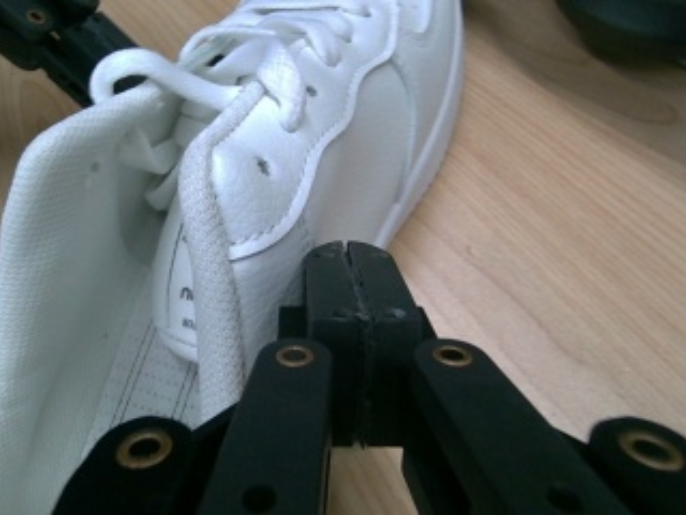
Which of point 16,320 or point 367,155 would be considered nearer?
point 16,320

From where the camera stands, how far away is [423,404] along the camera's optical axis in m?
0.070

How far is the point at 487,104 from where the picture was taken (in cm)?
20.4

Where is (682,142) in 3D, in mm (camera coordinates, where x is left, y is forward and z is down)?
(-126, 183, -43)

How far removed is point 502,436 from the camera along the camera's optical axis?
0.058 m

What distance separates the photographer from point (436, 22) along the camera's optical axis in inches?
6.72

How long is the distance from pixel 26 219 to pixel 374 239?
10.7 centimetres

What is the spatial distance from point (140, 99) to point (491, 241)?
0.130 m

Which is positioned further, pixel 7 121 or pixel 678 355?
pixel 7 121

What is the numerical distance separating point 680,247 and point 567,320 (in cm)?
4.7

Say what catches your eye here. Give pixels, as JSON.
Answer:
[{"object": "loose white lace", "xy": [213, 290]}]

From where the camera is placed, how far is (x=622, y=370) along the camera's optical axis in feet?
0.501

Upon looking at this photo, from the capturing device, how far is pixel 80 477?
1.98 inches

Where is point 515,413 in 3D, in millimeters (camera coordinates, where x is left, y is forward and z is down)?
(-22, 62, 20)

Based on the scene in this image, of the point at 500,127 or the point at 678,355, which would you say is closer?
the point at 678,355

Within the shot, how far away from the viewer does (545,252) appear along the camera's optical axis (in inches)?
6.79

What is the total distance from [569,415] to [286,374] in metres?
0.117

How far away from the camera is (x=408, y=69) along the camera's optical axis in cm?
15.8
